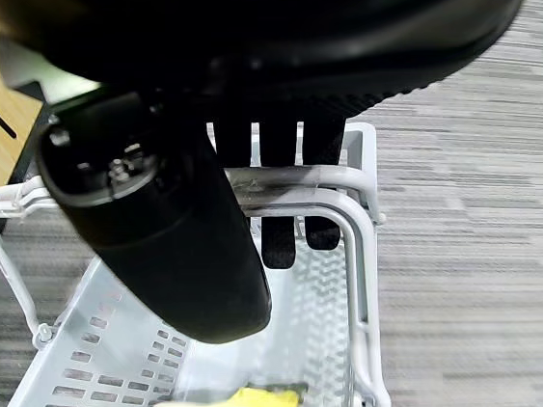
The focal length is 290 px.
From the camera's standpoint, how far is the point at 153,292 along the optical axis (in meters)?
0.070

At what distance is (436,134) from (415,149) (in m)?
0.098

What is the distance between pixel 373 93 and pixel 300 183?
51mm

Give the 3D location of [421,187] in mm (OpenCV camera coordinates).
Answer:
(385, -40, 770)

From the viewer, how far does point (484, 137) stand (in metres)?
0.878

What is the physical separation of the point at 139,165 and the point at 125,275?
0.090 feet

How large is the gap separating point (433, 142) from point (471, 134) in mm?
125

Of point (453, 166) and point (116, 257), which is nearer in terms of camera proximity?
point (116, 257)

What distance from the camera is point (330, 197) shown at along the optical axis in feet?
0.354

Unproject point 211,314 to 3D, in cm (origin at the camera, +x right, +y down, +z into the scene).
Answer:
(-1.7, 3.2, 8.2)

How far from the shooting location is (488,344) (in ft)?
1.894

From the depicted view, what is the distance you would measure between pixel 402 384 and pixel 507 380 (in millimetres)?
200

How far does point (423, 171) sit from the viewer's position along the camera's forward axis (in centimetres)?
79.9

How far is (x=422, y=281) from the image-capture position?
0.637 metres

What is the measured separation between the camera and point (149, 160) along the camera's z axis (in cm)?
5.4

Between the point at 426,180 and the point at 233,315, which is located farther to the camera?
the point at 426,180

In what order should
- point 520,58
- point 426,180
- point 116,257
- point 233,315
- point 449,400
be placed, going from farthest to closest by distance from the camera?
point 520,58 → point 426,180 → point 449,400 → point 233,315 → point 116,257

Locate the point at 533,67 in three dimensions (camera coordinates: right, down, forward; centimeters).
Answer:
(92.1, -47.6, 107.1)

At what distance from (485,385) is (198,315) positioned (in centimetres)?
68.6

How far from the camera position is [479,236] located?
70.4 cm

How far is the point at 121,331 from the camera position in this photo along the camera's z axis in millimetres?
288

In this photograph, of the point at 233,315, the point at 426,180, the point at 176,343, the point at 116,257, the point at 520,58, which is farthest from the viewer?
the point at 520,58
